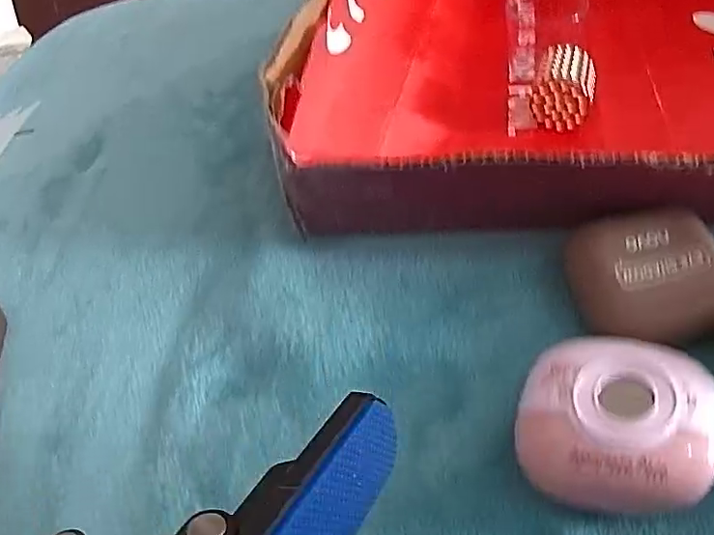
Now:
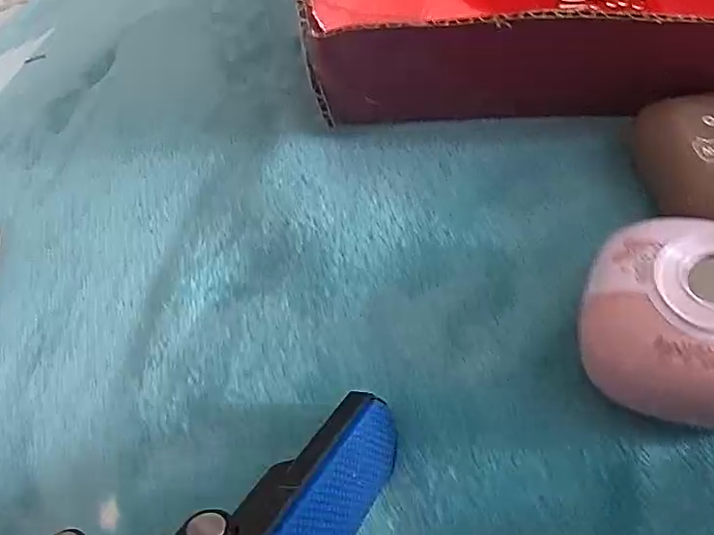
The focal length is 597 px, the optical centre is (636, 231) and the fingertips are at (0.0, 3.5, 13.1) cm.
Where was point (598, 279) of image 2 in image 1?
[528, 397]
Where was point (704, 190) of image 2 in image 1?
[622, 313]
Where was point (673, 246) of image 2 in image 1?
[589, 370]
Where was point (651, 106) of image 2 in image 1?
[584, 226]
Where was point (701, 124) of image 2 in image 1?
[624, 248]
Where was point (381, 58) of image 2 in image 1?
[346, 188]
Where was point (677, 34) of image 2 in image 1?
[600, 174]
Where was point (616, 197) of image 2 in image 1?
[551, 313]
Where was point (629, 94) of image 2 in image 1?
[566, 212]
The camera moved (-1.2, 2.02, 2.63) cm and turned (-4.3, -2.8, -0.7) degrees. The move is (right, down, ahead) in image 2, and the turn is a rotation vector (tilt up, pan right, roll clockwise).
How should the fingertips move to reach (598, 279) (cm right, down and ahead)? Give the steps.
Match in image 1: (528, 397)
Lens distortion: too large to triangulate
Estimated depth: about 11.8 cm
Right of the camera = (x - centre x) * depth / focal length = (598 - 636) * 11.8 / 597 = -0.8 cm
Down from the camera = (y - centre y) * depth / focal length = (279 - 231) * 11.8 / 597 = 0.9 cm
Offset = (right, down, depth) - fingertips = (-0.8, 0.9, 11.8) - (0.0, 3.5, 13.1) = (-0.8, -2.6, -1.3) cm
If I closed now, would that point be between the fingertips? no
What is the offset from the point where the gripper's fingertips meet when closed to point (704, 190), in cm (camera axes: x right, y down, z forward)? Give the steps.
Match in image 1: (622, 313)
Lens distortion: small
Corrected for the turn = (622, 313) rotated by (4.3, 2.8, 0.7) degrees = (650, 268)
Disparity in y = 268 - 190 = 78 px
Pixels from centre = 268 - 231 = 37 px
Depth = (focal length * move down - pixels from centre * move ahead) / disparity = (597 * 2.02 - 37 * 2.63) / 78 = (1205.94 - 97.31) / 78 = 1108.63 / 78 = 14.2 cm
Right of the camera = (x - centre x) * depth / focal length = (704 - 636) * 14.2 / 597 = 1.6 cm
Down from the camera = (y - centre y) * depth / focal length = (190 - 231) * 14.2 / 597 = -1.0 cm
Offset = (right, down, depth) - fingertips = (1.6, -1.0, 14.2) - (0.0, 3.5, 13.1) = (1.6, -4.5, 1.1) cm
If I closed now, would that point be between the fingertips? no
